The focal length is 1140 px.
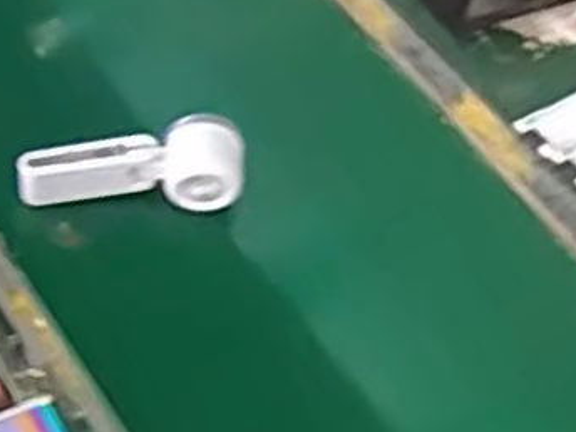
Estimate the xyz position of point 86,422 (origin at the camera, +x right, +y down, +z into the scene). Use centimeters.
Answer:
(-13.3, 13.7, 74.3)

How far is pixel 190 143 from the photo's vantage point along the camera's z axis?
864 mm

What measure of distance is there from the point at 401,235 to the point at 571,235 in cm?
23.5

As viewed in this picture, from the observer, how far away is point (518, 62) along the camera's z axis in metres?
1.03

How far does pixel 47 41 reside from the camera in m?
1.85

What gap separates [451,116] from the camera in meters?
0.99

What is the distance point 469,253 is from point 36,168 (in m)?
0.47

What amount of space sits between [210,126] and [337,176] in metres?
0.30

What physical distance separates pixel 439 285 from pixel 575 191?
22.6 centimetres

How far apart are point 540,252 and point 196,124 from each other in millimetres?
400

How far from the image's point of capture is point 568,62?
1047 millimetres

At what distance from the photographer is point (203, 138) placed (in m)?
0.87

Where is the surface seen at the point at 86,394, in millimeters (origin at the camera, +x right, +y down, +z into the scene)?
(-137, 122, 767)

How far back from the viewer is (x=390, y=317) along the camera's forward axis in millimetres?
1179

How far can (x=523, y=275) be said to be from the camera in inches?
44.07

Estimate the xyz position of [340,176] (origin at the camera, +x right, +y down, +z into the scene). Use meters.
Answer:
(0.050, -0.038, 1.146)

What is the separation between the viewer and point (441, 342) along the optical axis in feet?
3.81
